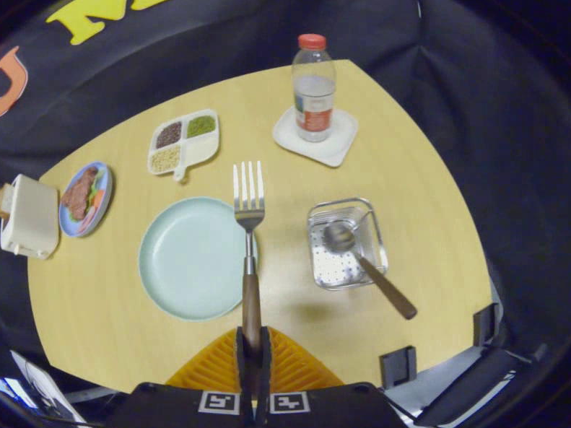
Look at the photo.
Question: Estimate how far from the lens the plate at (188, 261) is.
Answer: approx. 0.329 m

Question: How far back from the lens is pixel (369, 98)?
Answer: approx. 0.434 m

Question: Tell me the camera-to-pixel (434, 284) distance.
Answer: approx. 0.283 m

